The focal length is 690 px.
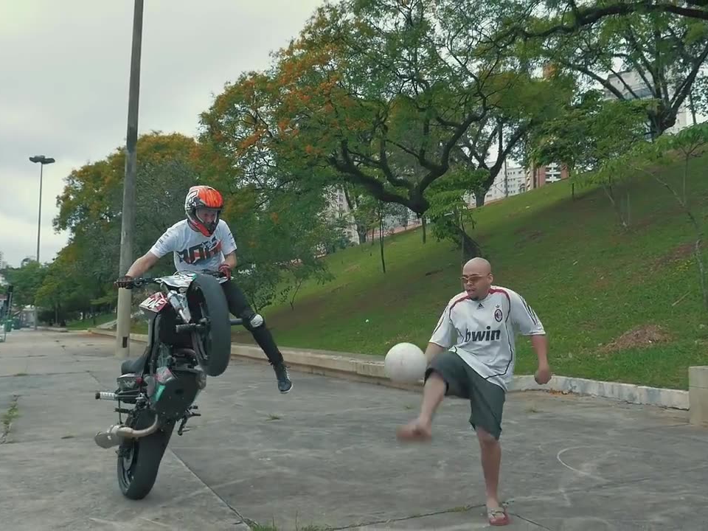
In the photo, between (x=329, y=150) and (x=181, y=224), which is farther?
(x=329, y=150)

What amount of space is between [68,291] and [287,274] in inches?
1660

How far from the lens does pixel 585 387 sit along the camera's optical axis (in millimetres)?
9054

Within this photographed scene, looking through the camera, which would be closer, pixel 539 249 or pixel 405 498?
pixel 405 498

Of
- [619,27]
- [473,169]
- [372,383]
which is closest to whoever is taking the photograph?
[372,383]

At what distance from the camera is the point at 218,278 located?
474 cm

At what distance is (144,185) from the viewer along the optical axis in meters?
23.8

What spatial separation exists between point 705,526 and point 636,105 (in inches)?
622

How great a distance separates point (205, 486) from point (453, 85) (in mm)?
16590

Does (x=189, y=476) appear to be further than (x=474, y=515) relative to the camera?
Yes

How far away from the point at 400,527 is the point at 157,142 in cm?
3904

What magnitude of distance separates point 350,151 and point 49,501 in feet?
56.0

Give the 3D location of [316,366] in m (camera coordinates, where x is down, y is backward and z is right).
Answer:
(1.95, -13.21, -0.73)

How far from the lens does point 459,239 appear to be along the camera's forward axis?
69.7ft

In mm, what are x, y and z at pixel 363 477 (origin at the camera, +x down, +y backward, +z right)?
(1539, -5003, 71)

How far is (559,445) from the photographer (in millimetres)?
5976

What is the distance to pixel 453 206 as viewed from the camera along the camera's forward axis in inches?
711

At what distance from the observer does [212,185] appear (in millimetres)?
20961

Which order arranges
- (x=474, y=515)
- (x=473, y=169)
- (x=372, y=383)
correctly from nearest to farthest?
(x=474, y=515) < (x=372, y=383) < (x=473, y=169)

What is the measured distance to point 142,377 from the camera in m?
4.51

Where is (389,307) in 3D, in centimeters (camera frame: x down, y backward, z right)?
(123, -2042, 105)

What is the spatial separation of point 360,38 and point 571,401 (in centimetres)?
1343

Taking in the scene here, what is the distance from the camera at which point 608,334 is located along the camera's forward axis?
38.5 feet
